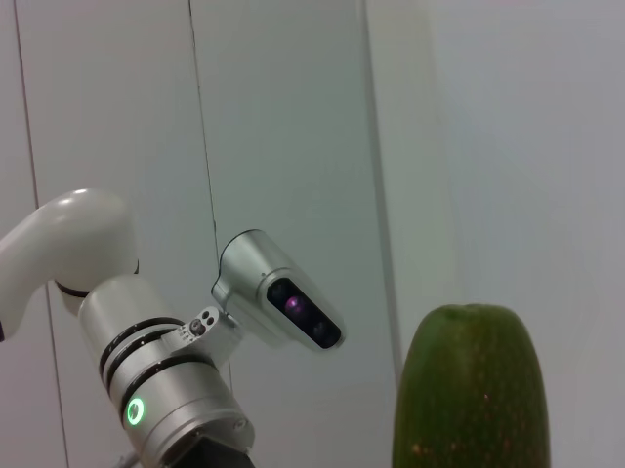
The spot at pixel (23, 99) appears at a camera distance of 46.1 inches.
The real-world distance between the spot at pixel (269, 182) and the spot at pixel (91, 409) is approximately 23.4 inches.
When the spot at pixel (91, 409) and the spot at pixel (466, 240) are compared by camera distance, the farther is the spot at pixel (91, 409).
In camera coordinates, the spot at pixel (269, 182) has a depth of 48.0 inches.
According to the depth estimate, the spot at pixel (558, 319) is 23.1 inches from the camera.
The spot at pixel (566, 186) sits 21.2 inches from the camera.
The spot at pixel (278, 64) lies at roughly 47.3 inches from the camera.
